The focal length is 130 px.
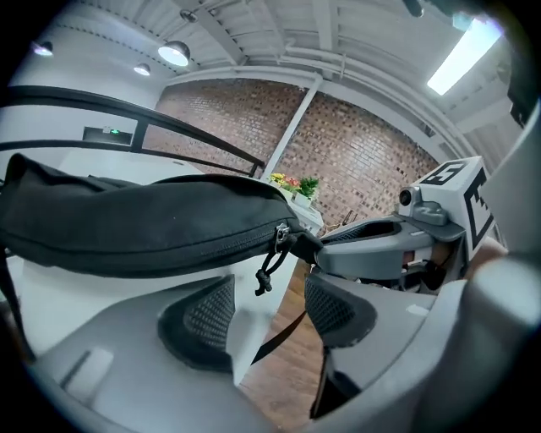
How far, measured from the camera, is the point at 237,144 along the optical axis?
1.99 meters

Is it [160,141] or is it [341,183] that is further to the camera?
[160,141]

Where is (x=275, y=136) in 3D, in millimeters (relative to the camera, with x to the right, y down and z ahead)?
(76, -1158, 1752)

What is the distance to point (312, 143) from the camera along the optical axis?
62.35 inches

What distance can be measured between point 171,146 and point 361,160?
4.19 m

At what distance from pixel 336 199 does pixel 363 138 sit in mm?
932

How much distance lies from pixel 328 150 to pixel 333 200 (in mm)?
680

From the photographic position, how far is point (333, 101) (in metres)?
1.37

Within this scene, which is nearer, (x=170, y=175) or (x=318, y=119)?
(x=170, y=175)

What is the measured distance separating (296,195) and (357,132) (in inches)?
53.31

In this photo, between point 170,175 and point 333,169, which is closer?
point 170,175

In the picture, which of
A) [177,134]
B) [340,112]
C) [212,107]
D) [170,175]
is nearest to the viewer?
[170,175]

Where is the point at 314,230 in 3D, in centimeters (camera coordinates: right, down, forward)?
(33.6, 13.1, 94.2)

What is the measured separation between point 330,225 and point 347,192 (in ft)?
1.64

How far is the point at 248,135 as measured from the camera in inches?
74.54

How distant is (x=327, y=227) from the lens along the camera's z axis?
1.68m

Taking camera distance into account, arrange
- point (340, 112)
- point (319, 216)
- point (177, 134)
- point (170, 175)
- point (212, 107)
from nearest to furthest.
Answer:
point (170, 175) → point (319, 216) → point (340, 112) → point (212, 107) → point (177, 134)

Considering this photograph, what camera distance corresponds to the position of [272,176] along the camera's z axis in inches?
50.12

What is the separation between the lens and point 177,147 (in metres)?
2.58

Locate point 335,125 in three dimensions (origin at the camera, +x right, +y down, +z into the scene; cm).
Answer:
(89.2, -120.6, 143.6)

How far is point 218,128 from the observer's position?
2081 millimetres

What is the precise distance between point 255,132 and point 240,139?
29.7cm

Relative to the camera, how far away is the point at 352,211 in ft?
5.01
